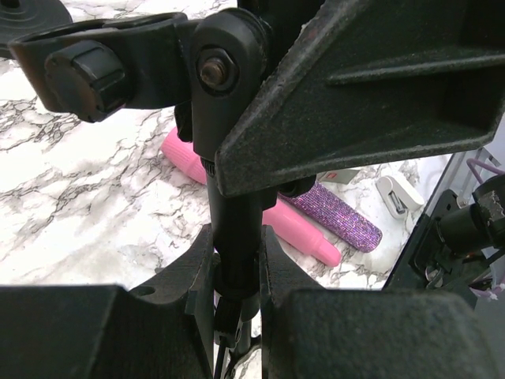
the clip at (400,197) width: 4.3 cm
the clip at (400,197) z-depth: 44.0 cm
